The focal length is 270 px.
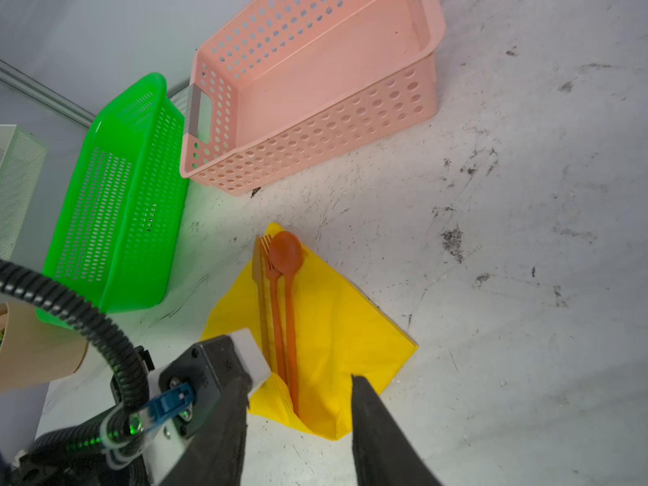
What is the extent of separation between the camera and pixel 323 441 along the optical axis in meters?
0.248

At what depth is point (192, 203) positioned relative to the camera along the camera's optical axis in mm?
428

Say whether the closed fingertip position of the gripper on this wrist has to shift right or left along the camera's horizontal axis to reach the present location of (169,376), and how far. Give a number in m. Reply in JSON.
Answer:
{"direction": "left", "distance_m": 0.068}

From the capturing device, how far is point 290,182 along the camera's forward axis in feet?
1.113

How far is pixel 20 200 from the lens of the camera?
0.434 metres

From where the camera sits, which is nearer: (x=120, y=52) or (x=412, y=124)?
(x=412, y=124)

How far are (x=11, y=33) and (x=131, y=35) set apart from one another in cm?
23.4

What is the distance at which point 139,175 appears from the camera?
13.30 inches

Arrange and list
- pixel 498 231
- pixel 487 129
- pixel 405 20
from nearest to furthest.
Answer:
pixel 498 231 < pixel 487 129 < pixel 405 20

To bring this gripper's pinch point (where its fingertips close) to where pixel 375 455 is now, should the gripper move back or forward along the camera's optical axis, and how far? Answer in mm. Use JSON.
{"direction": "back", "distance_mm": 27}

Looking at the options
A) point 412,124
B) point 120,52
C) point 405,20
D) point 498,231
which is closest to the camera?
point 498,231

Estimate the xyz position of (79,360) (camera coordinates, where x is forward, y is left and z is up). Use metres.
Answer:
(0.464, 0.455, -0.205)

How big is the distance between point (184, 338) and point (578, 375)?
39.2cm

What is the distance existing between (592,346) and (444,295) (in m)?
0.085

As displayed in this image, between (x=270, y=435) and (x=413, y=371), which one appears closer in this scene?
(x=413, y=371)

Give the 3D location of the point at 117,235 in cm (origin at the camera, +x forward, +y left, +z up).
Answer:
(50.7, 41.8, 1.5)

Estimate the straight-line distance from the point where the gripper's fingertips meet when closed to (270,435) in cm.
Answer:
22.3

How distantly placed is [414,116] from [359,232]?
11.6cm

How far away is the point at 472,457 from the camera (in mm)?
203

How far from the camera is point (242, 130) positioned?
0.403 meters

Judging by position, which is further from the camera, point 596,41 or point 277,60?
point 277,60

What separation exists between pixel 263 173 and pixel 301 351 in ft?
0.646

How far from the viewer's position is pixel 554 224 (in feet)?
0.707

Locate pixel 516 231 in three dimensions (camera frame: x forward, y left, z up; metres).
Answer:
(0.225, -0.145, 0.008)

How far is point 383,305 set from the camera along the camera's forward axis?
25.4 cm

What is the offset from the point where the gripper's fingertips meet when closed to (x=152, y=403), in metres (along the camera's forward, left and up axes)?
(0.014, 0.061, -0.015)

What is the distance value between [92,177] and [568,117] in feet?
2.252
